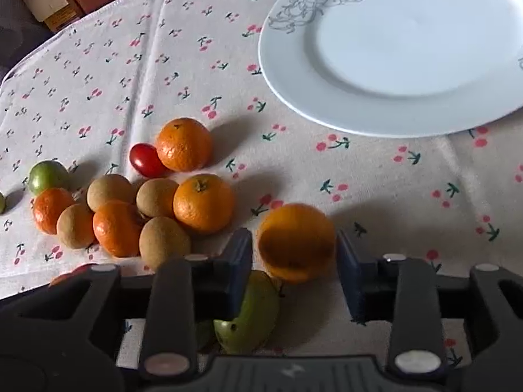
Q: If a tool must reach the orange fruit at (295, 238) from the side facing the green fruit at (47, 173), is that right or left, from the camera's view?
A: Left.
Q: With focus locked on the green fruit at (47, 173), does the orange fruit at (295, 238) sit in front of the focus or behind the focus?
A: In front of the focus.
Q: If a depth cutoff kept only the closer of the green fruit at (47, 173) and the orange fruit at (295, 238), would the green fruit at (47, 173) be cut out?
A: Yes.
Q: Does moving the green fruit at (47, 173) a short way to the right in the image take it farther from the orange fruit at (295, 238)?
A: No.
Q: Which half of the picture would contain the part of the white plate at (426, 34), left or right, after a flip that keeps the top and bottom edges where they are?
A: Left.
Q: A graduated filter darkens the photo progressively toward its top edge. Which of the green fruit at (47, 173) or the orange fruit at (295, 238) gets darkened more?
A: The green fruit.
